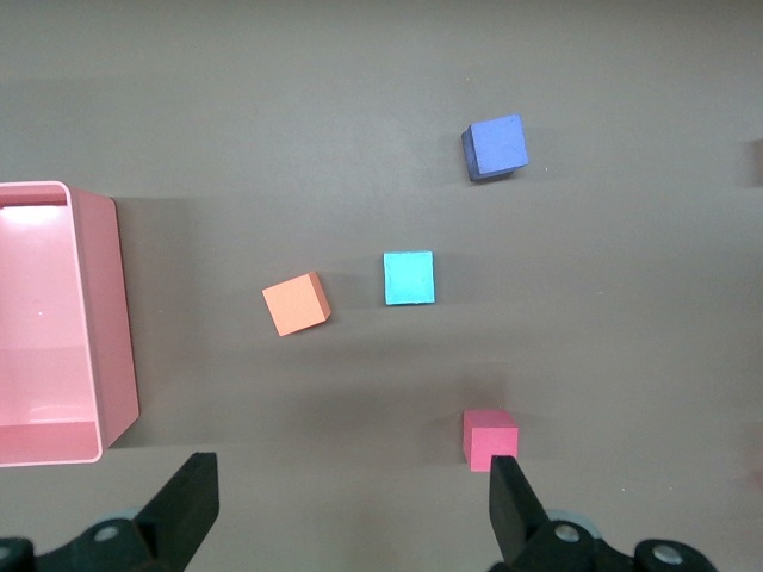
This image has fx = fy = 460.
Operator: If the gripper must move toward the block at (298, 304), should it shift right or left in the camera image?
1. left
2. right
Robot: 1
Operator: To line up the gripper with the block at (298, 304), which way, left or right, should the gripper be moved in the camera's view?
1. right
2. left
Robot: 2
